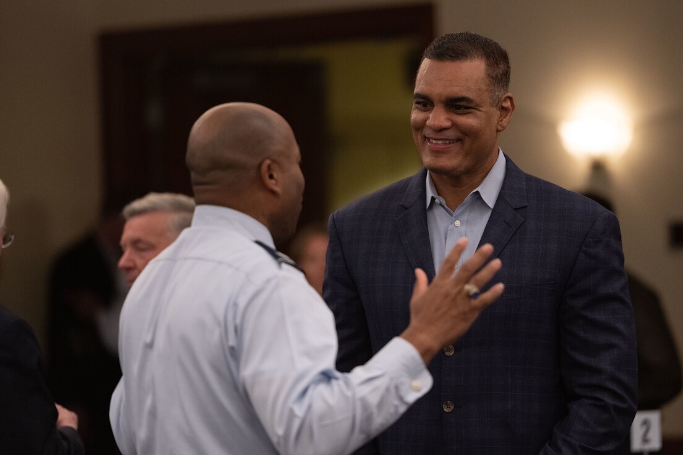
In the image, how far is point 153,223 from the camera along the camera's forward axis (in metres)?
5.81

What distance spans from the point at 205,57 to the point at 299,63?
2.08 feet

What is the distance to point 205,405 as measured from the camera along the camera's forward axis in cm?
333

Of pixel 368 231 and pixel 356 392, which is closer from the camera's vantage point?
pixel 356 392

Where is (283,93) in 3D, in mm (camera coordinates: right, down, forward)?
(-368, -842, 12305)

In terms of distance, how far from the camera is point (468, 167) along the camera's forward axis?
454 centimetres

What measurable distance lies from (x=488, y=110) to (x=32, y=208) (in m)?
6.25

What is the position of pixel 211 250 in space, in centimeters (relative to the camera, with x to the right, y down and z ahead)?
(-23, 4, 346)

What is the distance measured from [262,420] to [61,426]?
1.61m

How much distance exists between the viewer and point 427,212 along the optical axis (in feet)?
15.5

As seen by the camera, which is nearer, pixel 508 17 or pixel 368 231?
pixel 368 231

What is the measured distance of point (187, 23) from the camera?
36.0 ft

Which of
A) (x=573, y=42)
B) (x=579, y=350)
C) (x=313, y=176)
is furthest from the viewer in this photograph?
(x=313, y=176)

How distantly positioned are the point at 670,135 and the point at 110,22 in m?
3.43

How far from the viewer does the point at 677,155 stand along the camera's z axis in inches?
386

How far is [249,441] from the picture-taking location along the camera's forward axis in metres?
3.36

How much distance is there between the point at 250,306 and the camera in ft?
10.6

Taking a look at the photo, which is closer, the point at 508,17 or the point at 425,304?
the point at 425,304

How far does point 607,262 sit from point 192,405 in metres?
1.29

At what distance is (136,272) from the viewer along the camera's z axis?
5758 mm

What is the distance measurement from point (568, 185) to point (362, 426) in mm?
6950

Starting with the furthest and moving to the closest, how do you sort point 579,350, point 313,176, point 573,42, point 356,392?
1. point 313,176
2. point 573,42
3. point 579,350
4. point 356,392

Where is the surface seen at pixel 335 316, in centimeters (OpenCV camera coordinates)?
(-1, 21, 468)
